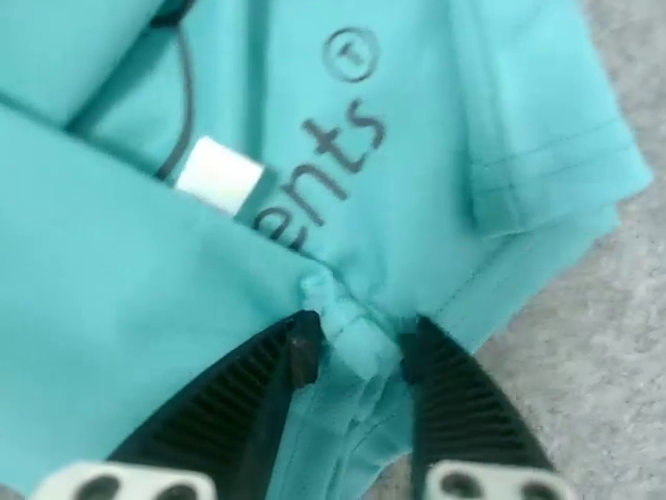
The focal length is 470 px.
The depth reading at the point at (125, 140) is 113mm.
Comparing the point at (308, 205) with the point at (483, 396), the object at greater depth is the point at (308, 205).
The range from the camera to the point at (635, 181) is 120mm.
